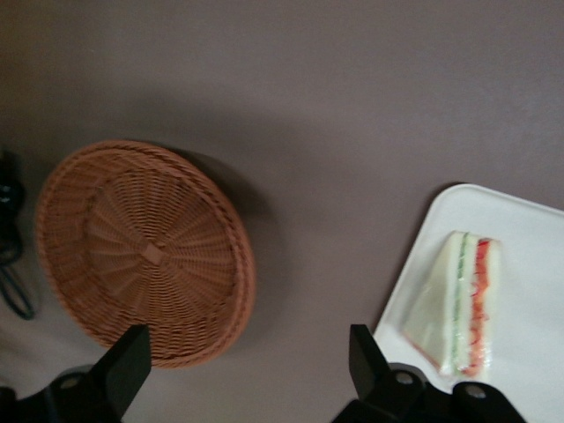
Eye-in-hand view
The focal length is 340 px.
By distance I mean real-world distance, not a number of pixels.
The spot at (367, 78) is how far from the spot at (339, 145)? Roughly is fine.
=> Approximately 7 centimeters
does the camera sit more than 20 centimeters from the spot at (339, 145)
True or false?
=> True
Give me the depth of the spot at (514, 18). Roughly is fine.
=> Approximately 31 centimeters
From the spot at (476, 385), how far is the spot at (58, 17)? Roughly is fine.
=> Approximately 52 centimeters
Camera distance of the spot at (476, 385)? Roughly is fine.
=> Approximately 10 centimeters
